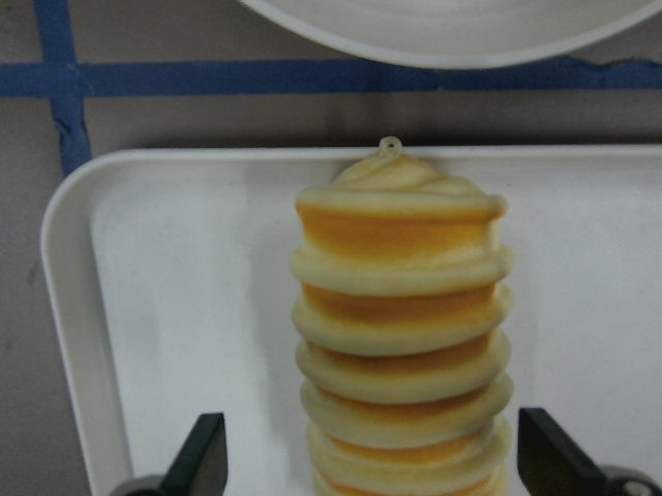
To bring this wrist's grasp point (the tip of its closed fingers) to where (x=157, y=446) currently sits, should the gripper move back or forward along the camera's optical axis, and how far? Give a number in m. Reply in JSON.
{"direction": "forward", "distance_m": 0.028}

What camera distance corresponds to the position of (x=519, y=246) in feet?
0.531

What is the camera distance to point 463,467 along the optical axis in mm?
141

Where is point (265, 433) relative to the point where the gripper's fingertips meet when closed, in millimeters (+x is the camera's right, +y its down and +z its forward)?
(-38, 14, 26)

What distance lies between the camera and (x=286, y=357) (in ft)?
0.576

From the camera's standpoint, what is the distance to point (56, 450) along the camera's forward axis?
19.2 centimetres

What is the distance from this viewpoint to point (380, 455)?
0.141 meters

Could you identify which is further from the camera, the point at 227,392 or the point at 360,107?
the point at 227,392

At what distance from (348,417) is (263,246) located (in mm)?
62

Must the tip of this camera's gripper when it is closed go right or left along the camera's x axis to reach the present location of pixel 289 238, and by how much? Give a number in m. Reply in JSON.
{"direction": "left", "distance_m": 0.027}

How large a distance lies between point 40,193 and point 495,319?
148mm

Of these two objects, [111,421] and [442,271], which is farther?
[111,421]

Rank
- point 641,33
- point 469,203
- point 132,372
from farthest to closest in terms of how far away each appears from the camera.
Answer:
point 132,372
point 641,33
point 469,203

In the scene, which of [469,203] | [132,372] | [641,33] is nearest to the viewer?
[469,203]

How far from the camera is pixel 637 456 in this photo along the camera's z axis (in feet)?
0.617

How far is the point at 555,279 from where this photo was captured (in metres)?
0.165

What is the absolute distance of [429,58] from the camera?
0.120 m

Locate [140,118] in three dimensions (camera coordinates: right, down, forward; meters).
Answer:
(-0.061, -0.041, 0.151)

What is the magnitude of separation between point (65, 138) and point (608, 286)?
0.188 m

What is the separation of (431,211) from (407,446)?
0.067 metres

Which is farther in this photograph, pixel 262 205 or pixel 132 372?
pixel 132 372

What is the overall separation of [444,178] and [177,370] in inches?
4.64

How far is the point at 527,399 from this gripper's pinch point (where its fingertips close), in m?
0.064

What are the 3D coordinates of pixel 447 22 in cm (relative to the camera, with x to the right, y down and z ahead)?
(3.2, -6.3, 13.4)

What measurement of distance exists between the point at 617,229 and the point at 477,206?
71 millimetres

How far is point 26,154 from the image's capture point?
155 millimetres

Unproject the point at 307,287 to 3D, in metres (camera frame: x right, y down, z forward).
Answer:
(-0.007, 0.011, 0.134)
